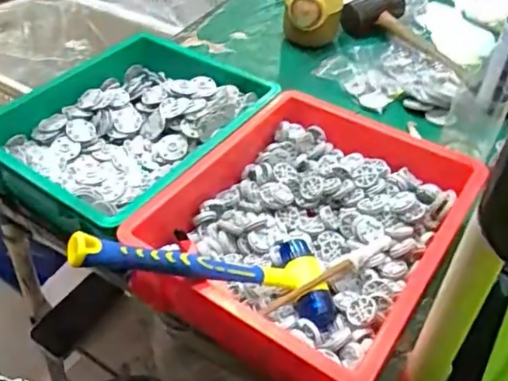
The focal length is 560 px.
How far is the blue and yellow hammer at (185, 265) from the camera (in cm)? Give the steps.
Edges: (71, 236), (334, 304)
Real size across the view ≈ 24.7 cm
Size in pixels = √((334 − 71)² + (304 − 236)²) = 272 px
Distance = focal length × real size ÷ size in pixels = 560 × 24.7 ÷ 272 = 50.9 cm
